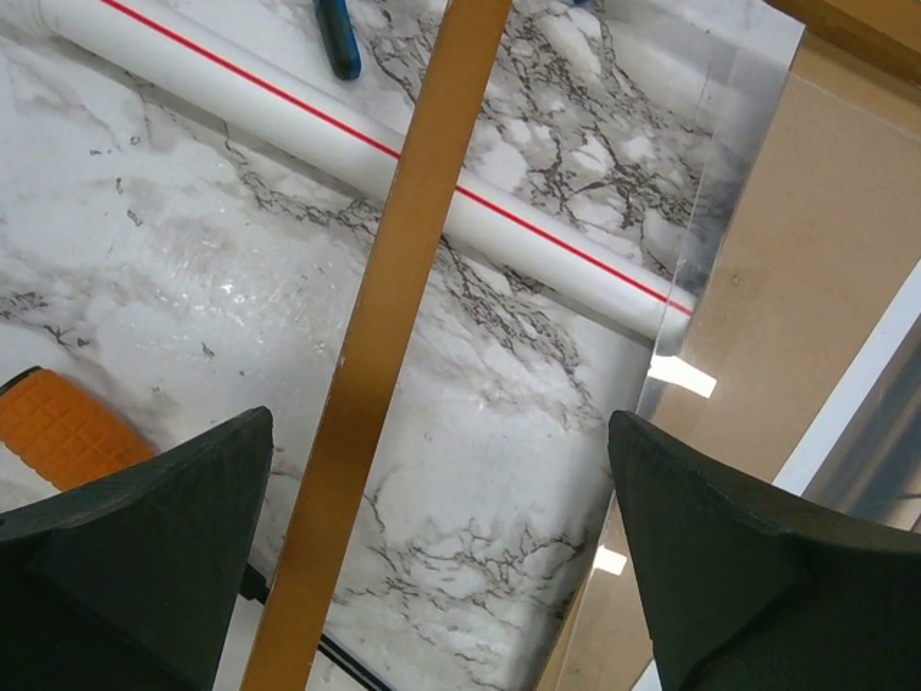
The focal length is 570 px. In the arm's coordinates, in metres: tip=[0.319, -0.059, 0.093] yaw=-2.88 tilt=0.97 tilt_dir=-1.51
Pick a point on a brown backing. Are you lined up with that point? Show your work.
Brown backing: at (400, 258)
Where the gripper would land if it went straight down: (391, 412)
Gap right in the image ≈ -0.005 m
Gap up in the image ≈ 0.052 m
Image right, in the arm's axes = (cos(yaw), sin(yaw)) = (cos(-2.88), sin(-2.88)) = (-0.966, -0.259)
Image up, in the arm's axes = (-sin(yaw), cos(yaw)) = (0.259, -0.966)
Move = gap right · image right + gap up · image up = -0.005 · (-0.966, -0.259) + 0.052 · (0.259, -0.966) = (0.018, -0.049) m
Goal = tip + move = (0.319, -0.059) + (0.018, -0.049) = (0.337, -0.108) m
Distance to move = √(0.018² + (-0.049)²) = 0.052 m
Lined up (within 0.02 m)? 0.052 ≥ 0.02, so no
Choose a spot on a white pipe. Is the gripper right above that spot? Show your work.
White pipe: at (159, 43)
Where the gripper would land if it went straight down: (391, 412)
Gap right in the image ≈ -0.082 m
Gap up in the image ≈ 0.120 m
Image right, in the arm's axes = (cos(yaw), sin(yaw)) = (cos(-2.88), sin(-2.88)) = (-0.966, -0.259)
Image up, in the arm's axes = (-sin(yaw), cos(yaw)) = (0.259, -0.966)
Move = gap right · image right + gap up · image up = -0.082 · (-0.966, -0.259) + 0.120 · (0.259, -0.966) = (0.110, -0.095) m
Goal = tip + move = (0.319, -0.059) + (0.110, -0.095) = (0.429, -0.154) m
Distance to move = √(0.110² + (-0.095)²) = 0.145 m
Lined up (within 0.02 m)? 0.145 ≥ 0.02, so no
